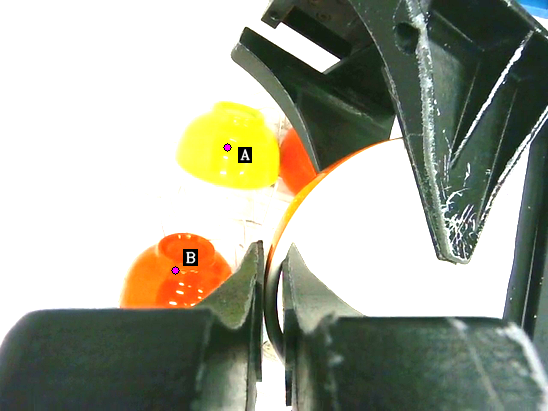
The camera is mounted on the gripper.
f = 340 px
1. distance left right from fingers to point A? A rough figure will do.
2 inches to the left
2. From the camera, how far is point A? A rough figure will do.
~12 inches
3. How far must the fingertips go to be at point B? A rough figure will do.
~7 inches
